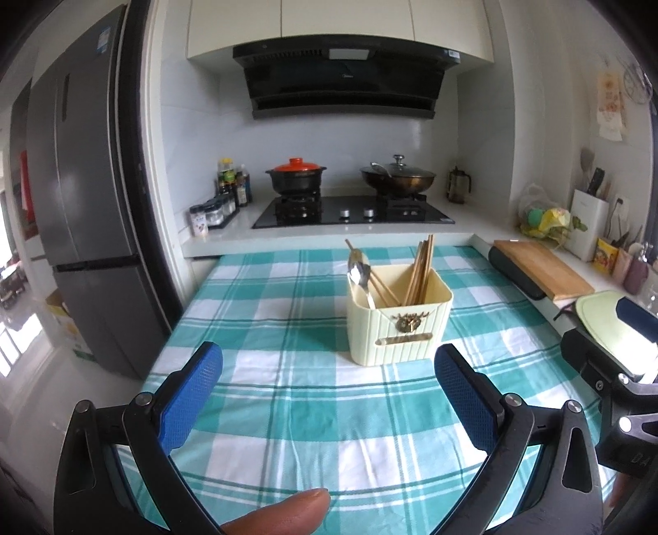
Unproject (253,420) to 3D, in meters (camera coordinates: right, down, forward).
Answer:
(-0.109, 0.219, 0.319)

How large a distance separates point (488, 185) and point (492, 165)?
0.10 m

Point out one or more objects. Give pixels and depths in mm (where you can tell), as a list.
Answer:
- fridge (82, 185)
- red-lidded pot (296, 175): 915 mm
- lidded wok (397, 175): 864 mm
- green checked tablecloth (288, 403): 347 mm
- cream ribbed utensil holder (401, 329): 367 mm

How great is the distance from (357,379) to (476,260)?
0.59 metres

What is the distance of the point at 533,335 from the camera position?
16.27 inches

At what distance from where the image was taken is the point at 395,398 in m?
0.35

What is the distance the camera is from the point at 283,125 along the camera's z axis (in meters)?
1.11

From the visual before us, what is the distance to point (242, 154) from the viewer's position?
1.16 metres

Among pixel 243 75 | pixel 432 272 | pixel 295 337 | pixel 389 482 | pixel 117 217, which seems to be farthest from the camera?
pixel 243 75

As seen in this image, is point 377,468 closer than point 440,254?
Yes

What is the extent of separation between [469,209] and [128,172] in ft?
4.60

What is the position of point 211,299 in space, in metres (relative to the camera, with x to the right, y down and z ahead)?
(-0.290, 0.069, 0.594)

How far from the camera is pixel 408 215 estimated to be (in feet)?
3.09

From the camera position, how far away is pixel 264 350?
0.45 metres

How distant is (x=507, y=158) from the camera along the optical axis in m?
0.77

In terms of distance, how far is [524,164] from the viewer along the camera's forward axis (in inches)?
28.61

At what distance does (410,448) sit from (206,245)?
0.81 meters

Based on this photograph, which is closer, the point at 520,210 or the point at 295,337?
the point at 295,337
